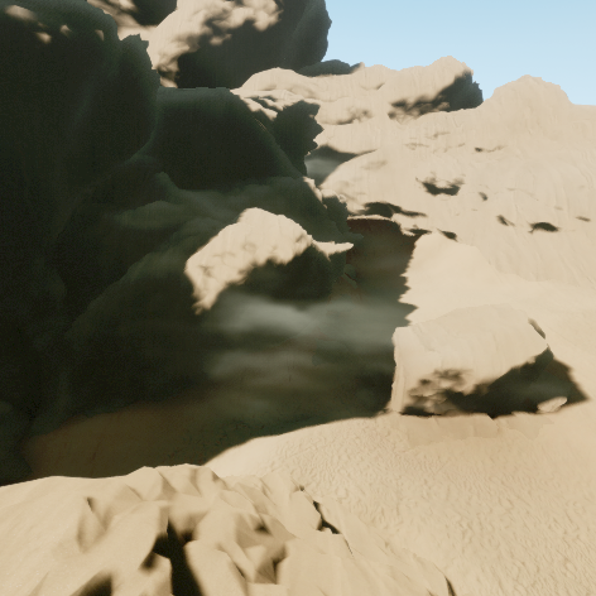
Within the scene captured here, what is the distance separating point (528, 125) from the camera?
52249 millimetres

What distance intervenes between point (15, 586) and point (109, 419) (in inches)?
815

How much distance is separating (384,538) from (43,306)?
80.5ft

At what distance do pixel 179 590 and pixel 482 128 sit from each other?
2538 inches

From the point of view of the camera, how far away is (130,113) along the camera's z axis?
104ft

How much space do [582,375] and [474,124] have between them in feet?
151

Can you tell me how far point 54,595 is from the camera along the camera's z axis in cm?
541

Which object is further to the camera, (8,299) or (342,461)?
(8,299)

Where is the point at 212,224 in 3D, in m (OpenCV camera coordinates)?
(-6.14, -5.54, 29.65)

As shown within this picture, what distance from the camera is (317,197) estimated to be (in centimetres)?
4207

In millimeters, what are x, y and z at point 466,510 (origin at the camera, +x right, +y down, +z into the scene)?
(7517, 9290, 18385)

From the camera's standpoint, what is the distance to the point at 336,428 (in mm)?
24691

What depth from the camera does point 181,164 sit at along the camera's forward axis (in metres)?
38.0

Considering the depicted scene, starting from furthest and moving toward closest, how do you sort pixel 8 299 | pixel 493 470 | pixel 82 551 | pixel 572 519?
1. pixel 8 299
2. pixel 493 470
3. pixel 572 519
4. pixel 82 551

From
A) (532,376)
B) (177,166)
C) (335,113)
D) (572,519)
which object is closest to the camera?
(572,519)

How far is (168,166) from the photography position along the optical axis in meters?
36.8

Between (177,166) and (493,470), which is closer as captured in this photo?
(493,470)

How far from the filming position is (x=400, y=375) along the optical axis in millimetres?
26198

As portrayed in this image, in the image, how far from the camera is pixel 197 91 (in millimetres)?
39385

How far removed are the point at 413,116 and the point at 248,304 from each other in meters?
64.4

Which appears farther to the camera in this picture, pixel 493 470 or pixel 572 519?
pixel 493 470

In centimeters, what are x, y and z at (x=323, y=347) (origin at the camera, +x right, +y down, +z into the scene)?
(216, 378, 3241)

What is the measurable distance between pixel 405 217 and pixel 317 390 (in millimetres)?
39242
